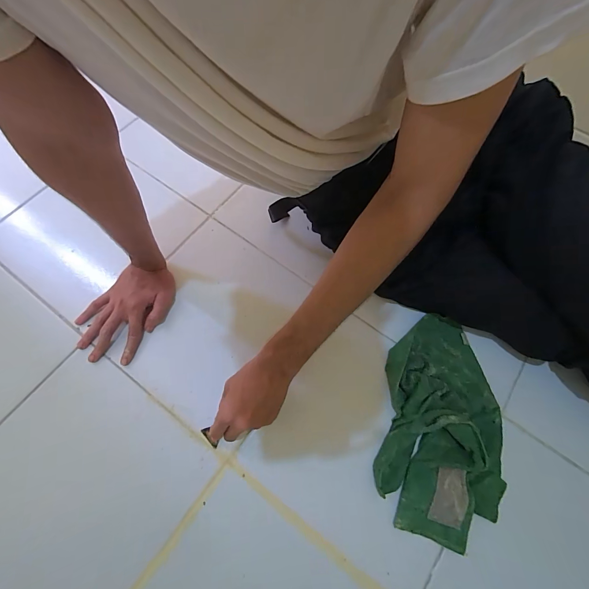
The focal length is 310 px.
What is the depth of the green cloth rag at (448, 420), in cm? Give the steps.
Edge pixels: (454, 322), (427, 538)
True size ~ 31.7 cm
Apparent size = sqrt((454 - 427)**2 + (538 - 322)**2) = 218 px
Distance = focal length * true size / apparent size = 310 * 31.7 / 218 = 45.1 cm
